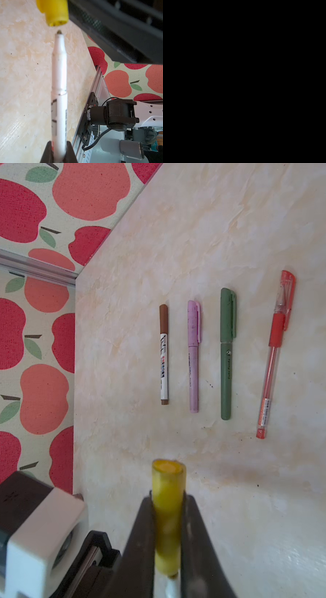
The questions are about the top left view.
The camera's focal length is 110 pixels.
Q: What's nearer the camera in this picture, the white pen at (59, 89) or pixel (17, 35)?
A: white pen at (59, 89)
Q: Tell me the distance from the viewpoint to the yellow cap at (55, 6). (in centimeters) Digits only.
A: 4.9
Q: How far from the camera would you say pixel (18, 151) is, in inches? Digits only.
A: 6.7
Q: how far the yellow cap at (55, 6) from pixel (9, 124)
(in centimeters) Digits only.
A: 19.0
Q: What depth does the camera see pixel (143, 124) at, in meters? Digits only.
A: 0.337
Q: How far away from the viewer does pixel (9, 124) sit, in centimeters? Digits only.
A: 16.4
